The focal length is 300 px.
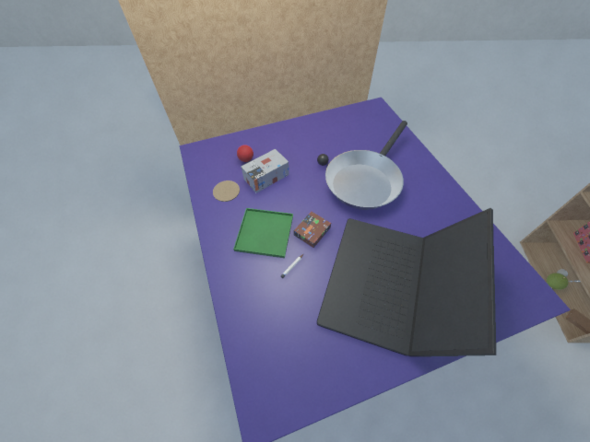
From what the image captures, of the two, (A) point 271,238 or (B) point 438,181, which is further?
(B) point 438,181

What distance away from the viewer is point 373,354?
0.69m

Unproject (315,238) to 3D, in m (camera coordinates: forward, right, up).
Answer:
(0.841, 0.058, -0.047)

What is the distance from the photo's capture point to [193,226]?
1.77 m

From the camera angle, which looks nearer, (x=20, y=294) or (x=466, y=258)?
(x=466, y=258)

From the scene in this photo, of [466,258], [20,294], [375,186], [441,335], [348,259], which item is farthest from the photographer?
[20,294]

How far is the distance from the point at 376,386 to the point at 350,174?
620mm

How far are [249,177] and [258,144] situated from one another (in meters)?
0.22

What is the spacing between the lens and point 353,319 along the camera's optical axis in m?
0.73

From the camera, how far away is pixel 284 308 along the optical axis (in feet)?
2.49

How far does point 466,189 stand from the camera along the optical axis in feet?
6.23

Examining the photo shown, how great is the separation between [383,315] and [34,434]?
148.8 cm

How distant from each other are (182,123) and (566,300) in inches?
76.55

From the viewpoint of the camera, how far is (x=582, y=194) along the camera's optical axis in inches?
51.47

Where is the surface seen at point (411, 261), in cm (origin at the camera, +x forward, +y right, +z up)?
(81.2, 31.3, -10.8)

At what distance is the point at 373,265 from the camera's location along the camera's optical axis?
0.81m

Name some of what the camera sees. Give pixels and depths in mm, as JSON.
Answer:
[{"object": "coaster", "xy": [226, 191], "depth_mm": 971}, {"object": "pan", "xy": [366, 176], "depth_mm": 998}, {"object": "tray", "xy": [264, 233], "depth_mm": 880}, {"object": "box", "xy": [265, 170], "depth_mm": 940}]

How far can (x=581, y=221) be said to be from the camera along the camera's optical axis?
4.862 feet
